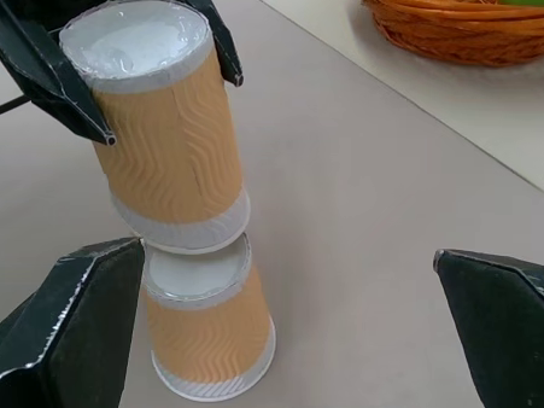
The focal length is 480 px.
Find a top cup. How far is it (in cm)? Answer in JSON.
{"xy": [167, 123], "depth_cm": 15.9}
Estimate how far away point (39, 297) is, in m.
0.068
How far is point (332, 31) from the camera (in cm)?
49.8
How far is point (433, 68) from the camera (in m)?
0.450
